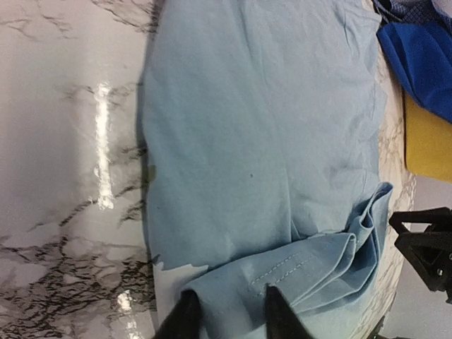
<question>Would the hand remain short of the cloth at (264, 99) following a 3.3 centimeters forward move along its axis?</question>
<answer>yes</answer>
<question>Compute the up-down displacement of the cloth at (264, 99) from the gripper's pointing axis in the end effector's frame. Roughly is fine.</question>
<answer>up by 7 centimeters</answer>
<question>In order to align with the cloth at (264, 99), should the arm translate left or right?</question>
<answer>right</answer>
